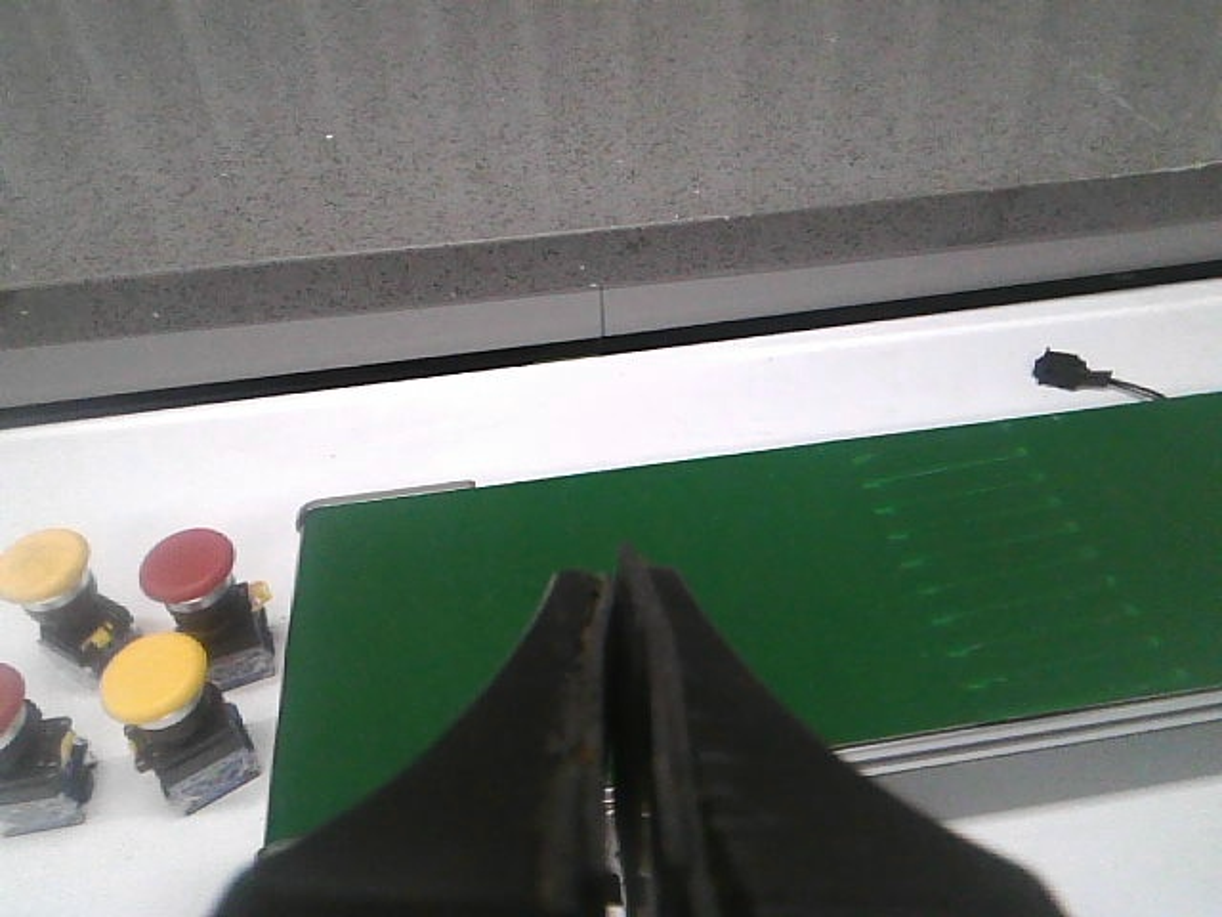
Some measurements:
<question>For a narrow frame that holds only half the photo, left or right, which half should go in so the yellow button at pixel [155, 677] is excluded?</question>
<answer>Right.</answer>
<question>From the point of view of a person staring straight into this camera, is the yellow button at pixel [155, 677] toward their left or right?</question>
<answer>Right.</answer>
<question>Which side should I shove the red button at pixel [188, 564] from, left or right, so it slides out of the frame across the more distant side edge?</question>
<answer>Left.</answer>
